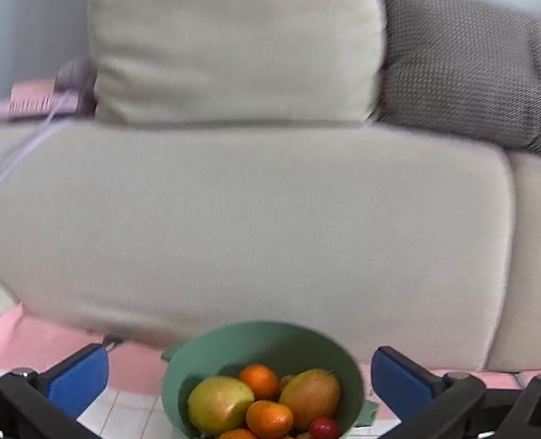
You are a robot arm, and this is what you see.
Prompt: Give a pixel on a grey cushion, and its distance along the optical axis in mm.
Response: [509, 76], 456 mm

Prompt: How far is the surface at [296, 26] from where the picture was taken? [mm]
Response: Around 473 mm.

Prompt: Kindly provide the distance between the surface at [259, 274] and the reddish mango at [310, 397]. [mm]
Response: Around 176 mm.

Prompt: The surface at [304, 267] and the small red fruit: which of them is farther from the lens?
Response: The surface at [304, 267].

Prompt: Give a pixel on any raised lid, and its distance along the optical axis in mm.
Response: Raised lid not visible.

